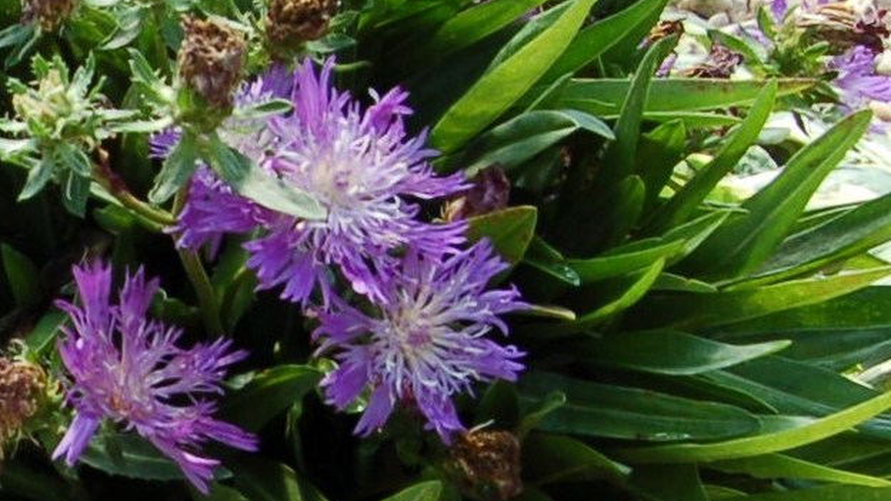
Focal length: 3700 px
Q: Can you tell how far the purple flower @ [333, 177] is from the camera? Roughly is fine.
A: It's about 892 millimetres away.
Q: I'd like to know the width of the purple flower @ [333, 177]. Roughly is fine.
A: 62 millimetres wide.
